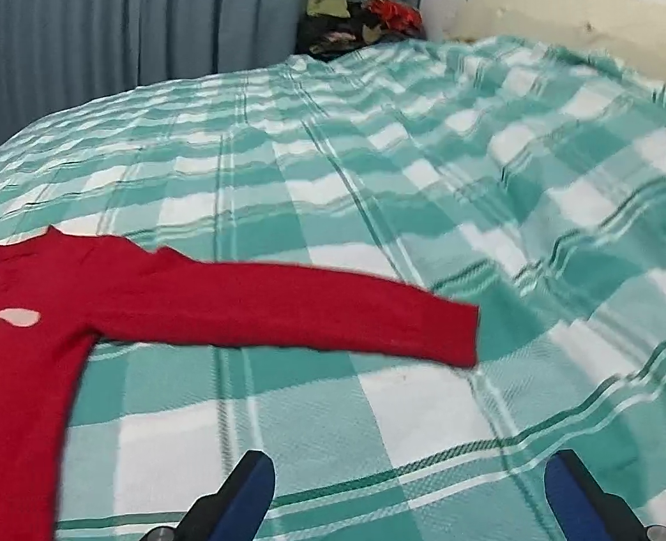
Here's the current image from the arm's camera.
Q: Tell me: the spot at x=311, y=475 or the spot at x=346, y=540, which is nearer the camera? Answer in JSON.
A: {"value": "spot at x=346, y=540"}
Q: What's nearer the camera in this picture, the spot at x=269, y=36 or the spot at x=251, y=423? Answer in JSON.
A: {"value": "spot at x=251, y=423"}
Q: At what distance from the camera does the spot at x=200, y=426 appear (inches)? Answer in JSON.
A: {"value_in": 9.0}
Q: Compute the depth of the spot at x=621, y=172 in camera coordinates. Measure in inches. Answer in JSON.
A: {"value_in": 15.4}
